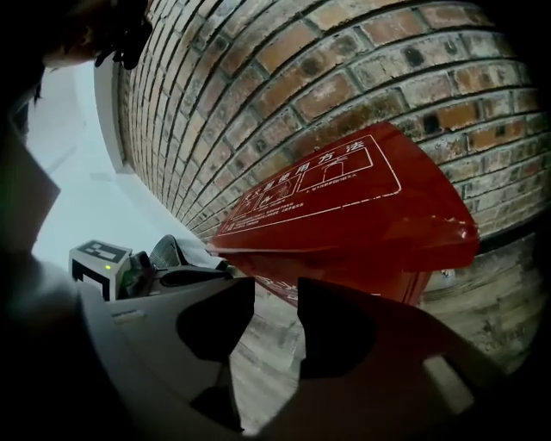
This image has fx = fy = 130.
What's the distance to the surface at <170, 272> from the camera position (mm)?
144 mm

Work out whether the surface at <282, 240> or the surface at <219, 196> is the more distant one.
the surface at <219, 196>

At what distance from the camera does the surface at <170, 183> appear (mm)?
611 mm

What is the distance between the camera and the surface at <268, 307> (mm)?
641 mm

How much distance separates the camera from the surface at <188, 168> (mm)?
452 mm

What's the depth of the surface at <180, 251> in this frame (mm)?
769 mm

How much distance lies between the surface at <282, 240> and the surface at <188, 168>, point to point (mm)?
539 mm

